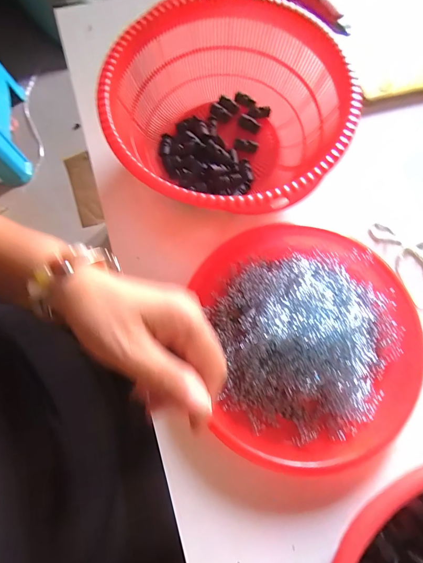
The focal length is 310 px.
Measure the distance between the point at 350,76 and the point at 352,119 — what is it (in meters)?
0.05

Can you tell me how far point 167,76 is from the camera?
1.166 feet

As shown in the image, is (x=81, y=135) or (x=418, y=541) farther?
(x=81, y=135)

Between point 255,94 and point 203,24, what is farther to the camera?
point 255,94

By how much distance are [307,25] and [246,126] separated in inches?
4.26

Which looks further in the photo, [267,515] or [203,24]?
[203,24]

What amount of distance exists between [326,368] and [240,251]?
0.14 meters

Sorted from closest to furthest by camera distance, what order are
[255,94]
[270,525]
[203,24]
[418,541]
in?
[418,541], [270,525], [203,24], [255,94]

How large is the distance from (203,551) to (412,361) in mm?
247

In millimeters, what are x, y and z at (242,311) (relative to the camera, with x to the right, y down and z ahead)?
(30, 29, 307)

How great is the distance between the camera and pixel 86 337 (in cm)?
17.9

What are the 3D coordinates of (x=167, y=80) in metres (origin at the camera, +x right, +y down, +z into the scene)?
(-0.050, -0.230, 0.357)

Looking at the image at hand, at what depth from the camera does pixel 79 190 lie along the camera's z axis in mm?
625

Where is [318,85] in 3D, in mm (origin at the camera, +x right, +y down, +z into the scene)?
(113, -206, 330)

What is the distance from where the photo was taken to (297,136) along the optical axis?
36.1 centimetres

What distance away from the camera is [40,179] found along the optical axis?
0.93 meters

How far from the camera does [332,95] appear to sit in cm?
31.2

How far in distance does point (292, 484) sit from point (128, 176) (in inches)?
13.59

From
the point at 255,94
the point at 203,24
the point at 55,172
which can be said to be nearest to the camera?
the point at 203,24

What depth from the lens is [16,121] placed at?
0.90 meters

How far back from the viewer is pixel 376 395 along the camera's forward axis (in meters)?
0.30

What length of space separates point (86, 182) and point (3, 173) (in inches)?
15.78

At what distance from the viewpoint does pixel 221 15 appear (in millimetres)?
332
